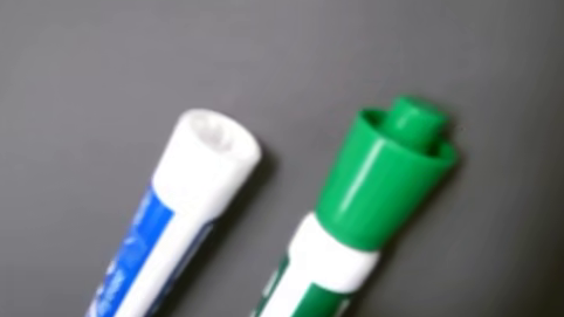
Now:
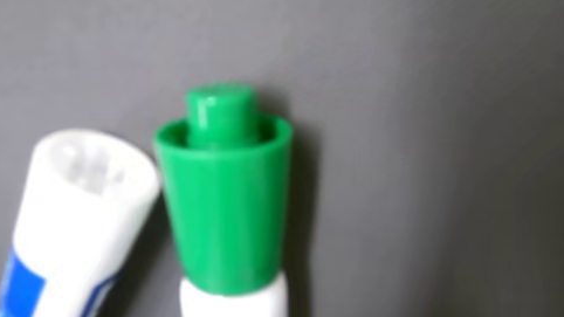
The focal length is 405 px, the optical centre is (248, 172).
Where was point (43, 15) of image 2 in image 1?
[185, 22]
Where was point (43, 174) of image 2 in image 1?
[178, 138]
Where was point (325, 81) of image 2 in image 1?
[398, 83]
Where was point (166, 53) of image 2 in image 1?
[275, 54]
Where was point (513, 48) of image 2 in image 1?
[551, 66]
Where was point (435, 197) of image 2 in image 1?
[481, 181]
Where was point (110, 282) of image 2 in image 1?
[213, 223]
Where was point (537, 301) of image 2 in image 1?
[562, 277]
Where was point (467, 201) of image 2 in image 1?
[507, 187]
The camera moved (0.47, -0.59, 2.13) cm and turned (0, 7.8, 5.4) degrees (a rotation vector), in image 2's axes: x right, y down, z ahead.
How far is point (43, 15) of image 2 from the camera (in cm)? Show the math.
Same point in image 1: (185, 22)
Lens distortion: small
Without the rotation = (185, 22) rotated by (0, -7.8, -5.4) degrees = (112, 26)
Parallax in x = 112 - 43 = 69 px
Pixels from centre = 112 - 248 = -136 px
Depth = (focal length × move right - pixels from centre × move ahead) / parallax = (405 × 0.47 - (-136) × 2.13) / 69 = (190.35 - (-289.68)) / 69 = 480.03 / 69 = 7.0 cm
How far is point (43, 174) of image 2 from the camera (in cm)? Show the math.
Same point in image 1: (178, 138)
Lens distortion: small
Without the rotation = (178, 138) rotated by (0, -7.8, -5.4) degrees = (117, 146)
Parallax in x = 117 - 43 = 74 px
Pixels from centre = 117 - 248 = -131 px
Depth = (focal length × move right - pixels from centre × move ahead) / parallax = (405 × 0.47 - (-131) × 2.13) / 74 = (190.35 - (-279.03)) / 74 = 469.38 / 74 = 6.3 cm
